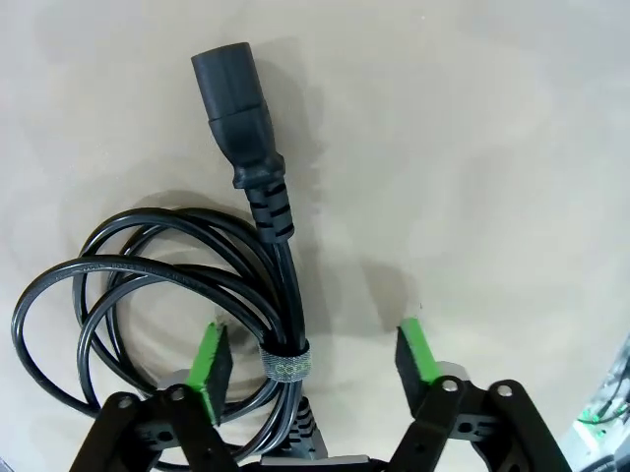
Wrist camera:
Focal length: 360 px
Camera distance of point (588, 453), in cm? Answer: 37.5
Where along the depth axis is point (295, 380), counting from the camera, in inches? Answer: 5.5
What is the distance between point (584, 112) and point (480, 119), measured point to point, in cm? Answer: 5.5
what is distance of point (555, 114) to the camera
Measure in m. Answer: 0.115
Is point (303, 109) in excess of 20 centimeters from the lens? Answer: no
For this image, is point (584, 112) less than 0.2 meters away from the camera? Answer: yes
